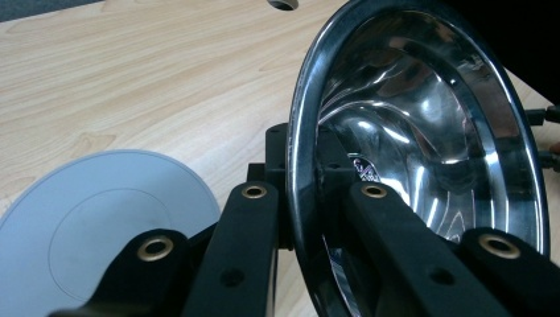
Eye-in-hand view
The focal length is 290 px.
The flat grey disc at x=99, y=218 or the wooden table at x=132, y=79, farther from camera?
the wooden table
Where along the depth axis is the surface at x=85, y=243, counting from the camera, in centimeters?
approximately 21.0 centimeters
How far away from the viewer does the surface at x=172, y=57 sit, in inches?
approximately 12.6 inches
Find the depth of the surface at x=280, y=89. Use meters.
approximately 0.331 meters
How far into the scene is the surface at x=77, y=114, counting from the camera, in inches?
approximately 10.3 inches
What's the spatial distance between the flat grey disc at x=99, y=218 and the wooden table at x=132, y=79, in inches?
approximately 5.8 inches
